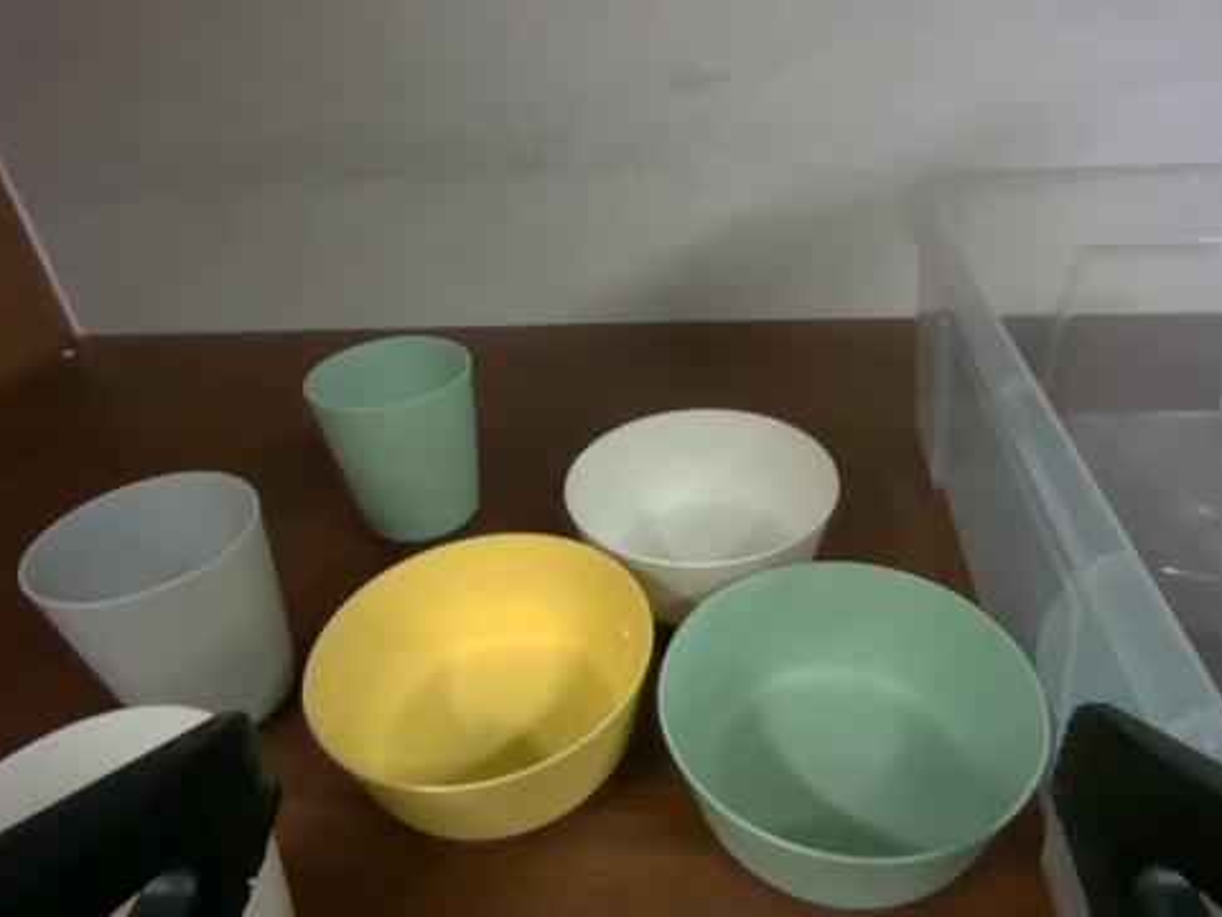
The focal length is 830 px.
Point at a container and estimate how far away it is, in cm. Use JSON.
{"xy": [854, 714], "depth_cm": 30.6}
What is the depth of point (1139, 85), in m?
0.519
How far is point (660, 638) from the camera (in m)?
0.343
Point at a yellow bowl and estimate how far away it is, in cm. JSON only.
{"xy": [479, 653], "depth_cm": 31.4}
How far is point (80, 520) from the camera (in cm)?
30.0
